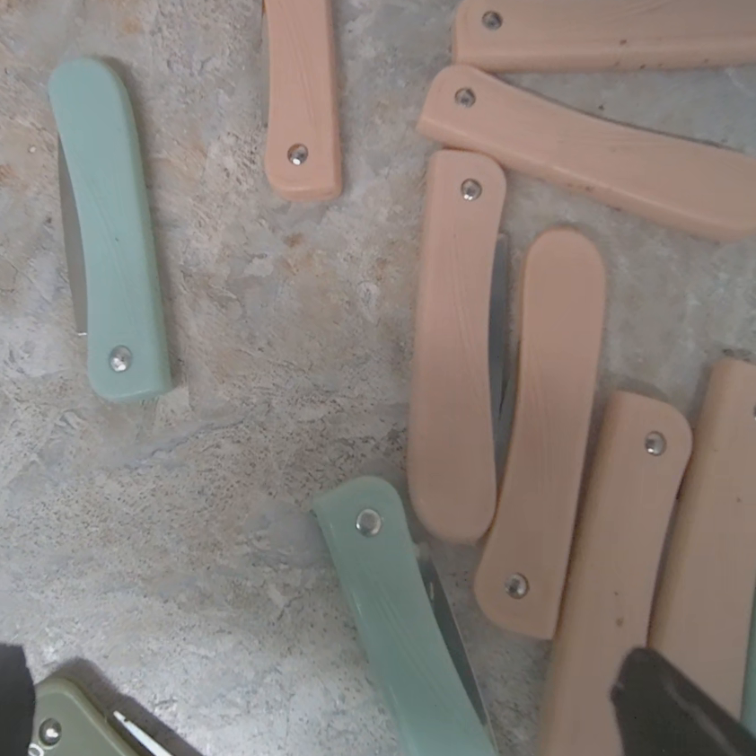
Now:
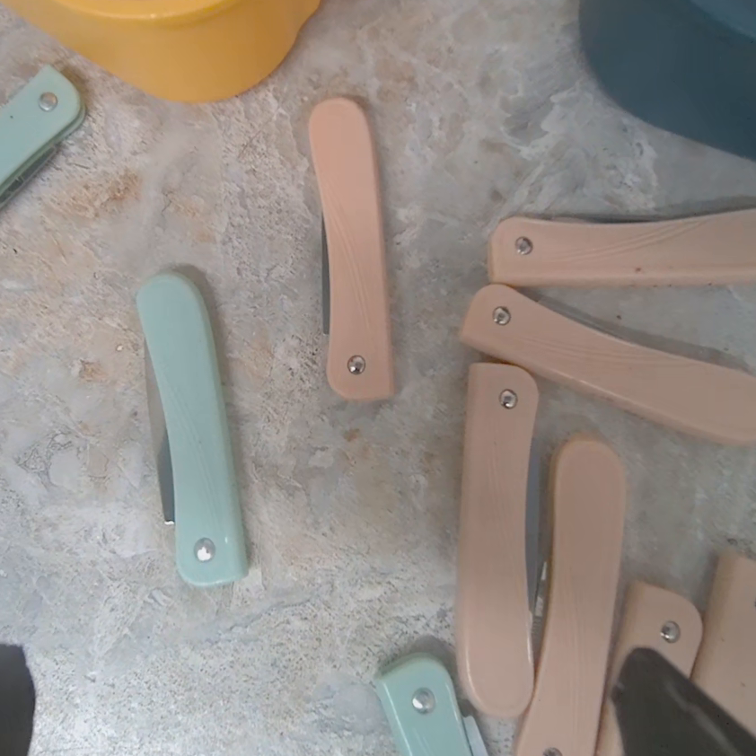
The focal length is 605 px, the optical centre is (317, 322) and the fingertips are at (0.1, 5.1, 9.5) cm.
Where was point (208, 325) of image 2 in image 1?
[131, 119]
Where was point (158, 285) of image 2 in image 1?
[71, 70]
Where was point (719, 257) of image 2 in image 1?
[716, 26]
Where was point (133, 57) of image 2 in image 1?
out of view
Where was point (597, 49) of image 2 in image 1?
out of view
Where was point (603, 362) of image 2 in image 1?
[581, 145]
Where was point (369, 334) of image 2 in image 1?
[312, 121]
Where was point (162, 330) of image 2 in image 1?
[76, 122]
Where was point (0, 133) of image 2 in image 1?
out of view
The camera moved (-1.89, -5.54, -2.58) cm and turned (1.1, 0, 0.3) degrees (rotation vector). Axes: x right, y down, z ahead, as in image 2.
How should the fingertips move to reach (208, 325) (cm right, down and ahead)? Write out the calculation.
Same point in image 1: (131, 119)
Lens distortion: small
Without the rotation = (131, 119) rotated by (-1.1, 0, -0.3) degrees = (131, 133)
Parallax in y = 133 − 325 = -192 px
Pixels from centre = 133 − 322 = -189 px
Depth = (focal length × move down − pixels from centre × move ahead) / parallax = (605 × (-5.54) − (-189) × (-2.58)) / (-192) = (-3351.7 − 487.62) / (-192) = -3839.32 / (-192) = 20.0 cm
Right of the camera = (x − centre x) × depth / focal length = (208 − 317) × 20.0 / 605 = -3.6 cm
Down from the camera = (y − centre y) × depth / focal length = (325 − 322) × 20.0 / 605 = 0.1 cm
Offset = (right, down, depth) − fingertips = (-3.6, 0.1, 20.0) − (0.1, 5.1, 9.5) = (-3.7, -5.0, 10.5) cm
Between the fingers? no
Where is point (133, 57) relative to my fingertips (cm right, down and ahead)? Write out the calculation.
Same point in image 1: out of view, so can't triangulate
Estimated depth ≈ 19.2 cm
Right of the camera ≈ -5.9 cm
Down from the camera ≈ -7.9 cm
Offset = (right, down, depth) − fingertips = (-5.9, -7.9, 19.2) − (0.1, 5.1, 9.5) = (-6.0, -13.0, 9.7) cm
Between the fingers? no
